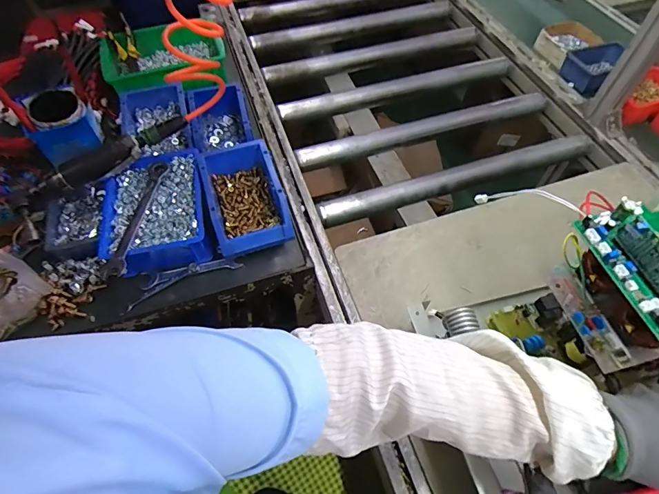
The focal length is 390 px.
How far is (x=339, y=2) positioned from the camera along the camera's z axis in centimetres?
111.1

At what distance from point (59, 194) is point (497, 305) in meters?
0.670

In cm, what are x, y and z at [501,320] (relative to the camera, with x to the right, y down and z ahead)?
(23.5, 10.0, 53.6)

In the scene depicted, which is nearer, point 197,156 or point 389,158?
point 197,156

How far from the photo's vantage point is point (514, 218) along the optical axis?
66.3cm

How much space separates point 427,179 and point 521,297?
11.14 inches

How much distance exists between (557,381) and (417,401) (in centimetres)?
11.9

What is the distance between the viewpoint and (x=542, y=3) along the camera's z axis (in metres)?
1.081

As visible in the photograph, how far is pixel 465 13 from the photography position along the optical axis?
1041 mm

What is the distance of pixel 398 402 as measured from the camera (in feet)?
0.965

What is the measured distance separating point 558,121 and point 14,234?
3.461 ft

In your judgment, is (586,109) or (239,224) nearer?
(239,224)

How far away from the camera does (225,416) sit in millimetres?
229

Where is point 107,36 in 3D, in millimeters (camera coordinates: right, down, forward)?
(-423, -401, 751)

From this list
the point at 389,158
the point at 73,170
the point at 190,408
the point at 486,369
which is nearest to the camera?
the point at 190,408

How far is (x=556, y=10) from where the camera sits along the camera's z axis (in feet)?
3.508

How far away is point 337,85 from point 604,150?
2.203ft

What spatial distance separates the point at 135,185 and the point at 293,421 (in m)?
0.513

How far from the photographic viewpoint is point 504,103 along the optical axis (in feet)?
2.758

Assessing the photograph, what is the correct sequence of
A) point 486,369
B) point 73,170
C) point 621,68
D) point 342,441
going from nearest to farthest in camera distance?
point 342,441, point 486,369, point 73,170, point 621,68

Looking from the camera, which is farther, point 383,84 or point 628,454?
point 383,84

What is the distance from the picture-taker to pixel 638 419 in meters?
0.314

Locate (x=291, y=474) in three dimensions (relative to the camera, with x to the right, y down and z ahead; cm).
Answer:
(-5.4, 32.4, 56.0)
